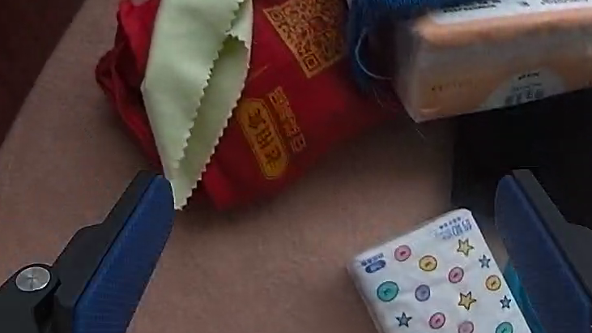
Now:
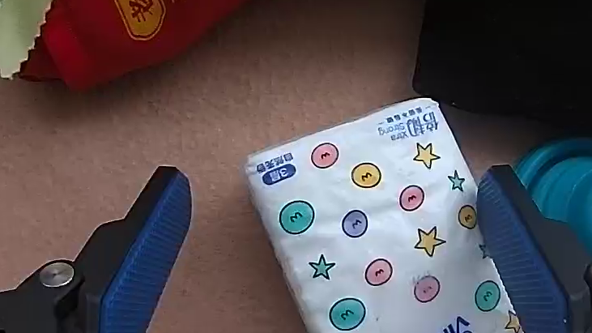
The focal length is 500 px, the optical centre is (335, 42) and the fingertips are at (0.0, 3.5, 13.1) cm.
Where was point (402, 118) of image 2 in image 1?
[448, 225]
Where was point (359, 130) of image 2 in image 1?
[422, 234]
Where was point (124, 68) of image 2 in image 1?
[254, 195]
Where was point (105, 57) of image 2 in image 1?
[243, 190]
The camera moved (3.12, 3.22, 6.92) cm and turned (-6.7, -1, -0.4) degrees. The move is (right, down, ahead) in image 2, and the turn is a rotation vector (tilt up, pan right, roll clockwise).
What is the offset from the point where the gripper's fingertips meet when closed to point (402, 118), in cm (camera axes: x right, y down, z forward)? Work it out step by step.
Same point in image 1: (448, 225)
Lens distortion: too large to triangulate
Depth by eye ≈ 12.3 cm
Right of the camera = (x - centre x) × depth / focal length = (402 - 335) × 12.3 / 500 = 1.6 cm
Down from the camera = (y - centre y) × depth / focal length = (118 - 42) × 12.3 / 500 = 1.9 cm
From the fingertips = (right, down, depth) - fingertips = (1.6, 1.9, 12.3) - (0.0, 3.5, 13.1) = (1.6, -1.6, -0.8) cm
Between the fingers? maybe
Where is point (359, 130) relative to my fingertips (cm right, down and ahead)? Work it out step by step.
Same point in image 1: (422, 234)
Lens distortion: too large to triangulate
Depth by eye ≈ 12.0 cm
Right of the camera = (x - centre x) × depth / focal length = (359 - 335) × 12.0 / 500 = 0.6 cm
Down from the camera = (y - centre y) × depth / focal length = (130 - 42) × 12.0 / 500 = 2.1 cm
From the fingertips = (right, down, depth) - fingertips = (0.6, 2.1, 12.0) - (0.0, 3.5, 13.1) = (0.6, -1.4, -1.1) cm
Between the fingers? maybe
